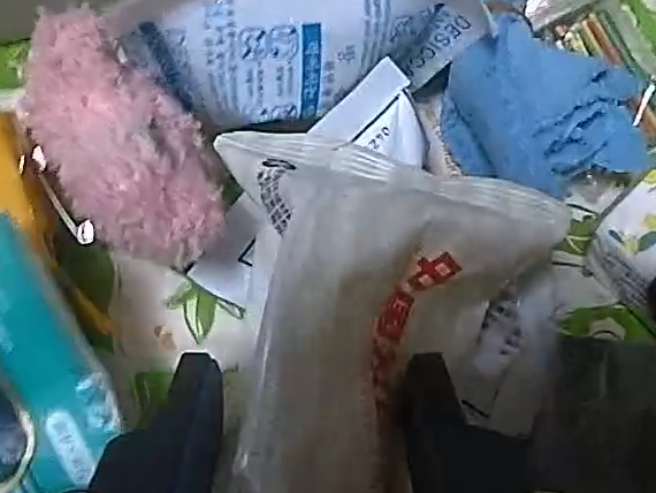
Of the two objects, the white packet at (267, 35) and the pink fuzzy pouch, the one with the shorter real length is the pink fuzzy pouch.
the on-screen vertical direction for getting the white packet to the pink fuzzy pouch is down
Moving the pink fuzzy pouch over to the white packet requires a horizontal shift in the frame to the right.
